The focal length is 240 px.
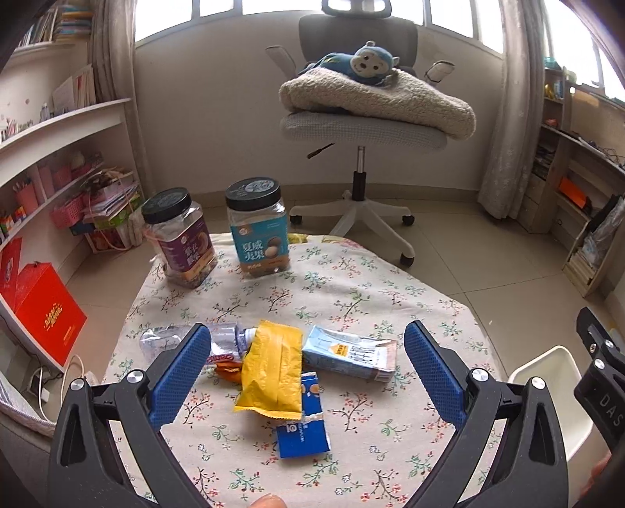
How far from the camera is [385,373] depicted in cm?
25.4

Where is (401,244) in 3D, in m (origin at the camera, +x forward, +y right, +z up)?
(0.815, 0.335, 0.052)

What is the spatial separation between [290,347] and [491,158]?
146.4cm

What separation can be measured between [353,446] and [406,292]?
300 millimetres

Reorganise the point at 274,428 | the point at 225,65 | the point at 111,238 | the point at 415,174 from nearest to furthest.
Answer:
the point at 274,428 → the point at 225,65 → the point at 111,238 → the point at 415,174

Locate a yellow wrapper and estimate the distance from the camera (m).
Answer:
(274, 371), 0.249 m

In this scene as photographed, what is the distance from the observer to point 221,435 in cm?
21.7

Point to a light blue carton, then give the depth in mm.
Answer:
[352,358], 274 mm

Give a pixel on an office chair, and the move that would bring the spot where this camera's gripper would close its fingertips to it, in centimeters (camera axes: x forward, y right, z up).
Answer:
[363, 129], offset (39.9, 14.0, 35.8)

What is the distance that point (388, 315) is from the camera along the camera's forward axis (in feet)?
1.188

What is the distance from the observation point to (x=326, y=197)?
4.291 feet

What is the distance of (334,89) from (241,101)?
2.277 ft

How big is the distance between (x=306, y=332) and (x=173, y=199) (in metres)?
0.302

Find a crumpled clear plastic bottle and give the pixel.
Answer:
(164,340)

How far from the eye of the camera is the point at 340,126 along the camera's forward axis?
530 millimetres

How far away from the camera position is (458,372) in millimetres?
68

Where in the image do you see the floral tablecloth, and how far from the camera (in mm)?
(352,289), 394 mm

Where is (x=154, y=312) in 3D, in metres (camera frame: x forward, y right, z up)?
(0.363, -0.275, -0.096)

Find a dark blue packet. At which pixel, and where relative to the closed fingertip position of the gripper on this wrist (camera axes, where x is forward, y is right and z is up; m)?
(305, 430), offset (0.082, -0.002, -0.151)

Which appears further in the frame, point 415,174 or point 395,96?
point 415,174

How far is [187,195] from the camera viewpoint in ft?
1.163

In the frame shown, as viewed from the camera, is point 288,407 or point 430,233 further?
point 430,233

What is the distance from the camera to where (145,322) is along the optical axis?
0.349 m
